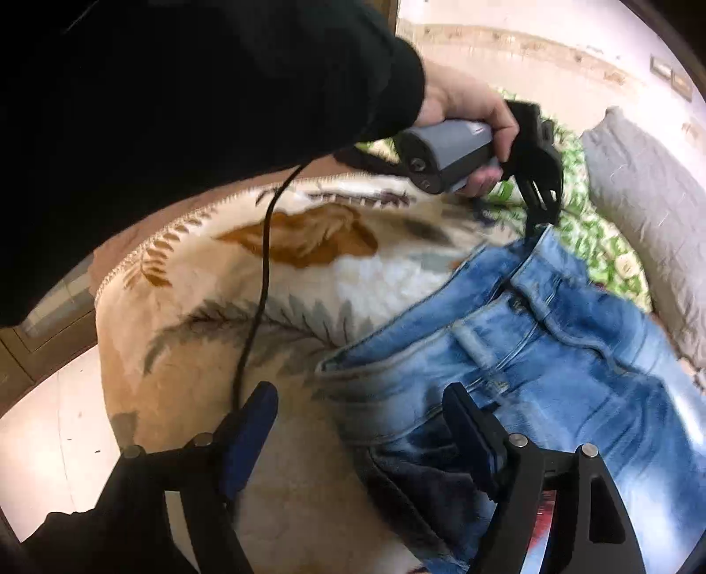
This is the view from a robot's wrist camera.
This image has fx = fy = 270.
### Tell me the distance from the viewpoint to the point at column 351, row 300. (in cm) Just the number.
16.2

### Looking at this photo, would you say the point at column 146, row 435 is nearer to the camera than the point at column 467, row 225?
yes

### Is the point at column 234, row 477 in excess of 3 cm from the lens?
yes

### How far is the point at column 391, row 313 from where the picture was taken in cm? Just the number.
15.9

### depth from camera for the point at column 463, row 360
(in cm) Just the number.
13.6

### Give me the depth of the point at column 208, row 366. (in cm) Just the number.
14.6

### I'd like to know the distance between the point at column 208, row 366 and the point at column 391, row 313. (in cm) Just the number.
11.6

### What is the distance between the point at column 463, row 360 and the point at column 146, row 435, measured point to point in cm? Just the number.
18.5

